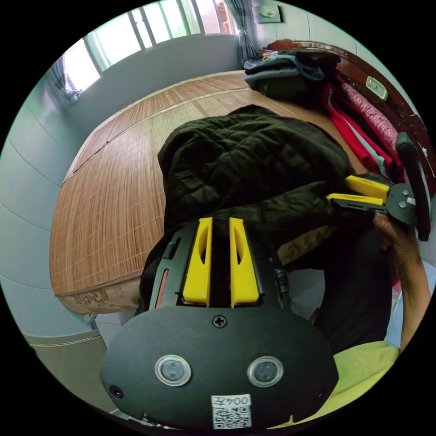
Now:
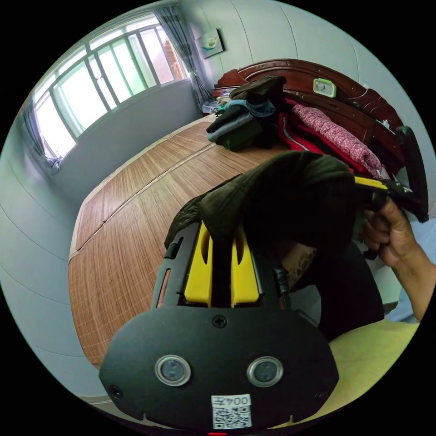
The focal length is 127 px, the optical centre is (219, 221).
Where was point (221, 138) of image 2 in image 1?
[259, 83]
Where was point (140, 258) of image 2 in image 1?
[130, 172]
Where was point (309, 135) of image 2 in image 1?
[354, 112]
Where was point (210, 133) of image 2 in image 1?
[248, 75]
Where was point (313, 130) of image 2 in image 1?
[358, 109]
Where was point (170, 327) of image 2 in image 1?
on the gripper
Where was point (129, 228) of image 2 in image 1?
[130, 145]
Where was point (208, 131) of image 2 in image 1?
[246, 72]
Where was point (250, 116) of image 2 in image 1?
[296, 71]
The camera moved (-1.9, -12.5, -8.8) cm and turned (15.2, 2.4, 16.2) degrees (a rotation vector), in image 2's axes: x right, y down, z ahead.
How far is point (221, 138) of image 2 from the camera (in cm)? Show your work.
Same point in image 1: (259, 83)
Lens distortion: too large to triangulate
Depth by eye ~ 67.3 cm
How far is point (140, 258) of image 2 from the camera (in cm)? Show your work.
Same point in image 1: (130, 172)
Lens distortion: too large to triangulate
Depth by eye ~ 44.2 cm
